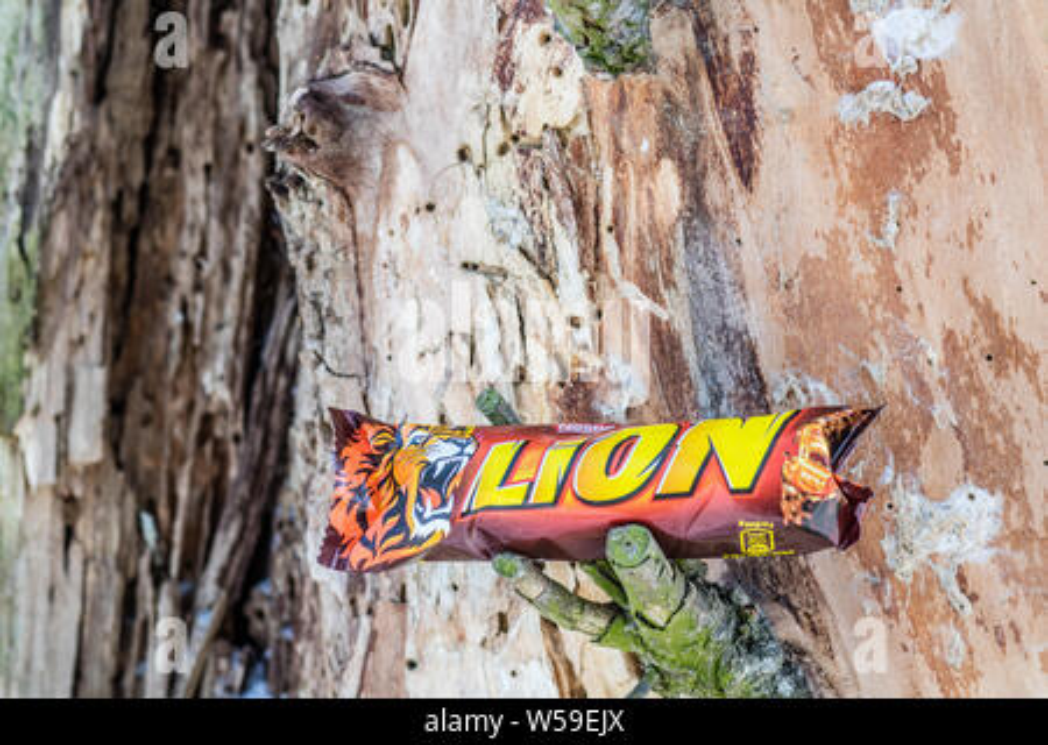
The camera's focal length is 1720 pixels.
### gripper aperture needed for the chocolate bar wrapper at (590, 487) (centimeters)? Number only.
3.4

### What's the real length of the chocolate bar wrapper at (590, 487), longest dimension (centimeters)? Number only.
14.0

